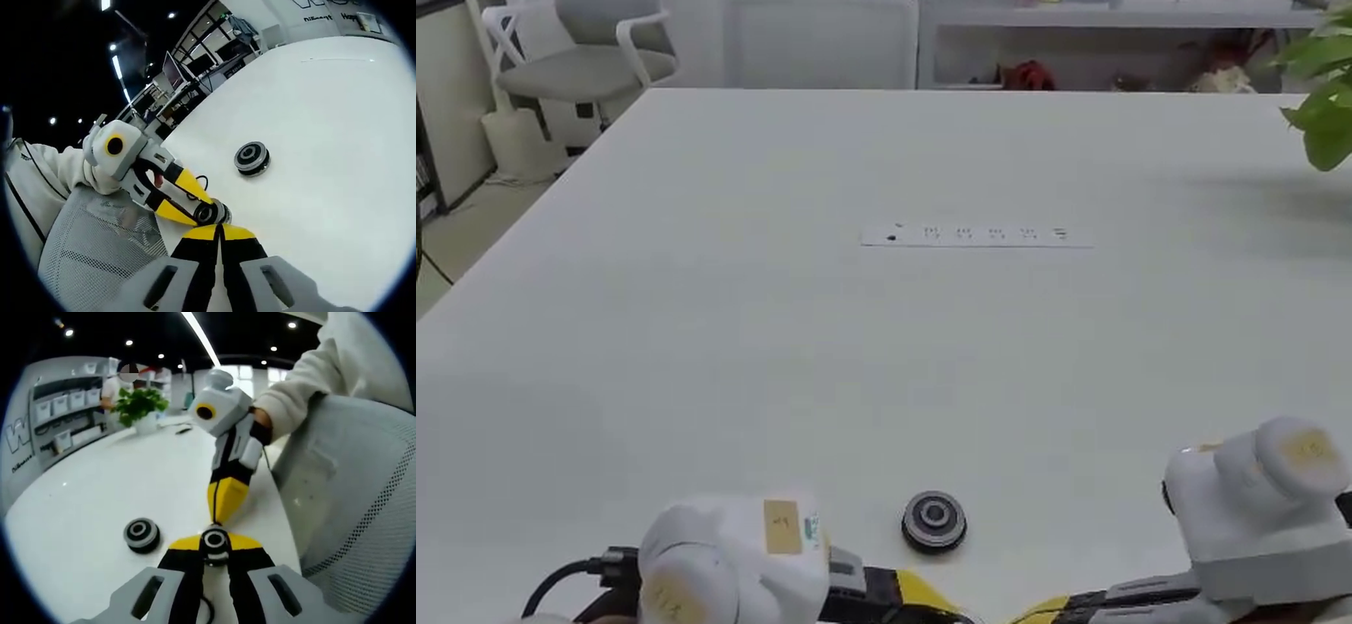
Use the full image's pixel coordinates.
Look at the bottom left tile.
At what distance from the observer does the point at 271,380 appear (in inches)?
155.23

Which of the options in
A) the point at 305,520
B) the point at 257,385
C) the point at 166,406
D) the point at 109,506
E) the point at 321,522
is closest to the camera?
the point at 321,522

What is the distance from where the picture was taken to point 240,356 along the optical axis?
3258 millimetres

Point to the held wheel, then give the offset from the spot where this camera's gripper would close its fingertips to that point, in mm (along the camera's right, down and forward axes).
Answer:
(214, 547), offset (-1, 11, -2)

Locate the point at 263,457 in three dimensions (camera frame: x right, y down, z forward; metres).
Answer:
(0.135, -0.038, 0.344)

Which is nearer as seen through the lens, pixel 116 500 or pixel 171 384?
pixel 116 500

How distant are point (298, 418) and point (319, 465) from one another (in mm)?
90

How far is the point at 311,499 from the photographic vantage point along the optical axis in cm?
17.1

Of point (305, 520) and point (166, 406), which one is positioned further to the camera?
point (166, 406)

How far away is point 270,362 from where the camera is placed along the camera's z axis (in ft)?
11.772

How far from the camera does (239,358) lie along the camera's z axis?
3.748 meters

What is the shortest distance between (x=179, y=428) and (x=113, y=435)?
2.171ft

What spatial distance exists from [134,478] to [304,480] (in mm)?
337

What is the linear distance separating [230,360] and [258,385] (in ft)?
4.565

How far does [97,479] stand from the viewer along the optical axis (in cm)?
27.2

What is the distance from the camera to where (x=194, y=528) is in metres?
0.156

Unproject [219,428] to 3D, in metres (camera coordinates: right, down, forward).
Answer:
(0.010, -0.059, 0.182)

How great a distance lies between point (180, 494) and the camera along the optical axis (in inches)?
8.58
